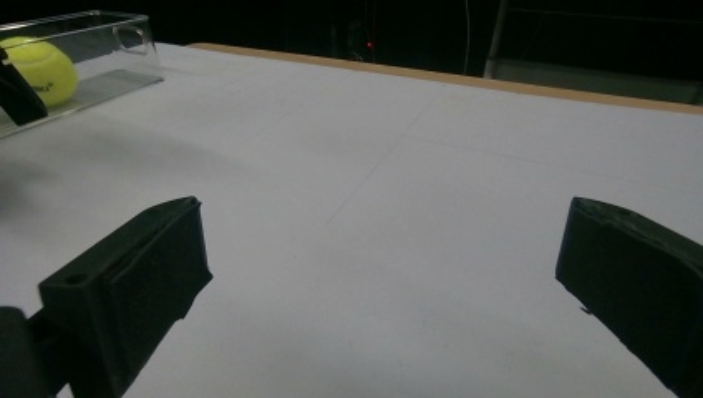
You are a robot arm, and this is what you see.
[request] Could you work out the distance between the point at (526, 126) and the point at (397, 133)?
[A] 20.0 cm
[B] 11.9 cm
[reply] [B]
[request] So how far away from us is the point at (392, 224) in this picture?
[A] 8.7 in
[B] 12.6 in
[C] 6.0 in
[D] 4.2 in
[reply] [A]
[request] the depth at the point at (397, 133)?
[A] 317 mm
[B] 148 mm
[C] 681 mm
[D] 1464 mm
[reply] [A]
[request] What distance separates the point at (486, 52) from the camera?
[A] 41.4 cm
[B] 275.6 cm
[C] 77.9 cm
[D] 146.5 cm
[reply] [D]
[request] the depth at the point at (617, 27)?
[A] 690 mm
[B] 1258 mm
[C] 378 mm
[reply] [B]
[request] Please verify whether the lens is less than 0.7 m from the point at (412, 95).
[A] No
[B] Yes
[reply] [B]
